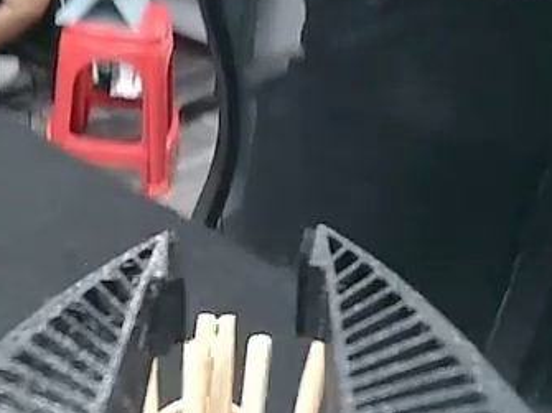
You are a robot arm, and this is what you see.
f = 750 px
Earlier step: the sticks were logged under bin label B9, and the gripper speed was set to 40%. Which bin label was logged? The sticks were logged under bin label B9.
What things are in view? A red plastic stool, two ribbed gripper fingers, several pale wooden sticks, a dark surface and part of a person at the edge.
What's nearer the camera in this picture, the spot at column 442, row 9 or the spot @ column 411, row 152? spot at column 442, row 9
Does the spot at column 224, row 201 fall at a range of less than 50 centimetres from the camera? Nope
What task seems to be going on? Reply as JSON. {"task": "reaching for pale wooden sticks with a gripper"}
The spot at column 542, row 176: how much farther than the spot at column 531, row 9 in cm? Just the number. 9.2
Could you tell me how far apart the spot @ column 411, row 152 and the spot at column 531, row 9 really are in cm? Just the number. 17.4
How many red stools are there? One red stool
